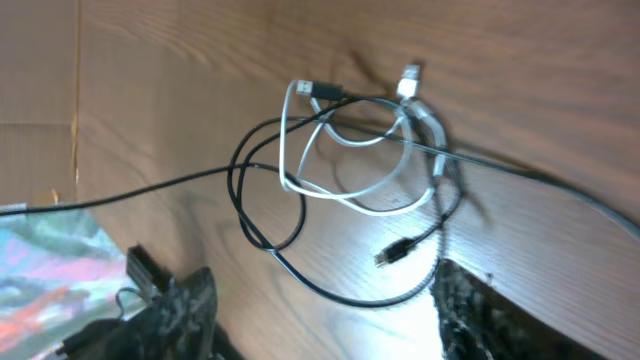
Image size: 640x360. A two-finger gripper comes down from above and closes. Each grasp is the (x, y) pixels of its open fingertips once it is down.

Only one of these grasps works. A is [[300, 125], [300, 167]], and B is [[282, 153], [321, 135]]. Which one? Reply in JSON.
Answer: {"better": "B", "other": "too_narrow"}

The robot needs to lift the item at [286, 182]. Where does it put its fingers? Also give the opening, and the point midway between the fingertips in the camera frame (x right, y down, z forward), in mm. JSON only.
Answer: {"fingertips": [[286, 154], [315, 138]], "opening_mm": 41, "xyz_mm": [-16, -31, 317]}

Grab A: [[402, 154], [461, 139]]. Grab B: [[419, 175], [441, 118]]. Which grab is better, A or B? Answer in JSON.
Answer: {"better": "B", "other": "slips"}

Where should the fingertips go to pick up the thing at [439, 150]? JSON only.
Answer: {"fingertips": [[431, 164], [441, 133]]}

